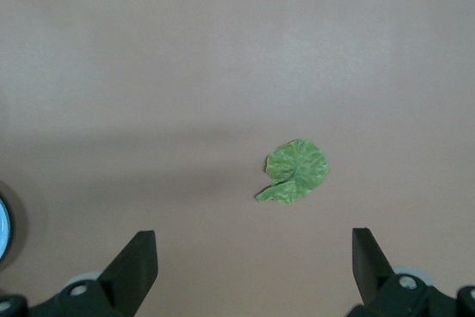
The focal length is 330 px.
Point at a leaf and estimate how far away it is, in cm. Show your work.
Location: (297, 167)
Edge pixels: (257, 199), (319, 149)
Span in the image = √((319 − 257)² + (199 − 149)²) = 80 px
Real span ≈ 14.8 cm
Distance = focal length × real span / span in the image = 330 × 14.8 / 80 = 61.0 cm
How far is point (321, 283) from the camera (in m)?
0.640
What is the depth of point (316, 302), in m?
0.643
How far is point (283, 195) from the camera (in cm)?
61.9
